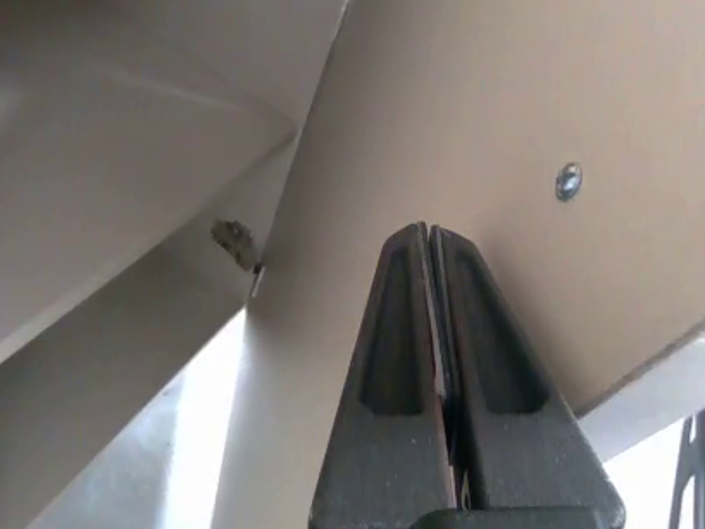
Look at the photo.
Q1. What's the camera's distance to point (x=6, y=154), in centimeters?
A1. 36.2 centimeters.

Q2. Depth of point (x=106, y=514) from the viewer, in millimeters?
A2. 624 millimeters.

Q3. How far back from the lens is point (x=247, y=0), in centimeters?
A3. 45.6 centimeters.

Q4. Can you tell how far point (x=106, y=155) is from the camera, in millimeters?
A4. 395 millimeters.

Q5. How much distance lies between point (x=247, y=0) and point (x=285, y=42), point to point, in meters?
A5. 0.043 meters.

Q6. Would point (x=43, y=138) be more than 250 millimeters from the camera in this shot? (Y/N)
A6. Y.

